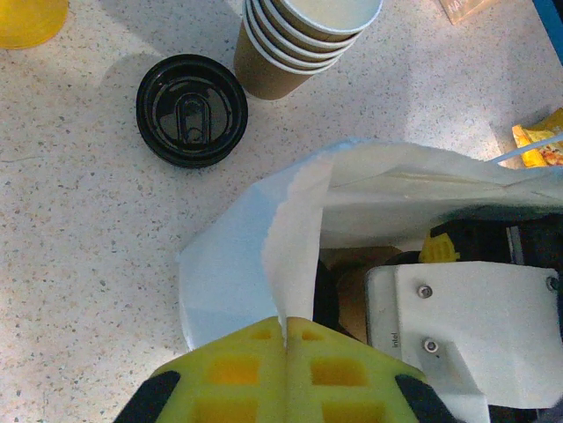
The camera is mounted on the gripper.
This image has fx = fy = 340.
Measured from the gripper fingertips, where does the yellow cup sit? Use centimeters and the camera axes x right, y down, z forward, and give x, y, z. (-19.5, -17.9, 16.9)
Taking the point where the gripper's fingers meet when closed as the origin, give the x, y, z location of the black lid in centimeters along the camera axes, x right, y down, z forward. (-7.9, -12.3, 20.3)
